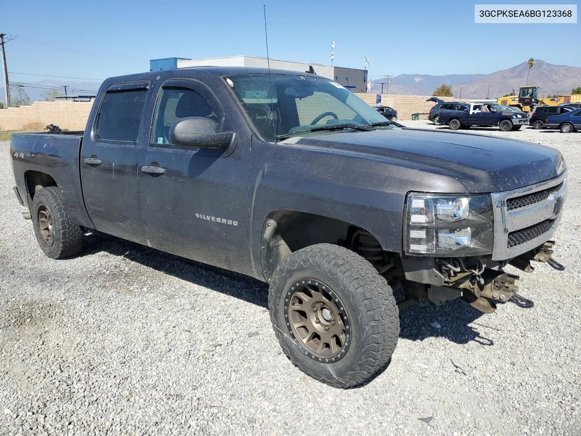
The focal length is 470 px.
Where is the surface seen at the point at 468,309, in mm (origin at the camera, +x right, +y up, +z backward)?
(1522, -783, -4031)

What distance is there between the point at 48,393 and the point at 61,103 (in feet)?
101

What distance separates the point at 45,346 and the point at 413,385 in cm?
266

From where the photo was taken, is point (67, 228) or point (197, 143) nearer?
point (197, 143)

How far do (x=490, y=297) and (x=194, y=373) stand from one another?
197 cm

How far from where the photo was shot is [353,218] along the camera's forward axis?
8.82 feet

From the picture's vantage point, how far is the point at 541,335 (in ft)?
11.6

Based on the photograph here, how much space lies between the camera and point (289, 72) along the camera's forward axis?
4141 millimetres

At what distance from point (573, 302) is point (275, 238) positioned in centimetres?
272

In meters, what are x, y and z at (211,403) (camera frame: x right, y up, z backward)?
(-0.47, -1.12, -2.82)

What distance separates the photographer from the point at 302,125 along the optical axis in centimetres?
352

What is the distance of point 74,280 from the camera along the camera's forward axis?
4.75 m

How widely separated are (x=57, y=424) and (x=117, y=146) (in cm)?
236

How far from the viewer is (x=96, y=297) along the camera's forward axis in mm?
4352

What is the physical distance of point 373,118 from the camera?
414cm

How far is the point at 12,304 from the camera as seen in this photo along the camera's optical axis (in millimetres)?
4246

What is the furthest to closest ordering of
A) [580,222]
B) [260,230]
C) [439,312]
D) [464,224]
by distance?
1. [580,222]
2. [439,312]
3. [260,230]
4. [464,224]

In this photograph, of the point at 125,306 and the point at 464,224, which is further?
the point at 125,306

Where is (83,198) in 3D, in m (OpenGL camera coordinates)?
(-2.03, 0.19, -4.62)

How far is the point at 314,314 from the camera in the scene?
303cm

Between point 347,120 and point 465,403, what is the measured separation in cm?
224

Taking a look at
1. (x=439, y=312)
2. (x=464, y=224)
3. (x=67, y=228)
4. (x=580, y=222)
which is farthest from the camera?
(x=580, y=222)

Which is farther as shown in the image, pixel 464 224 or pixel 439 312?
pixel 439 312
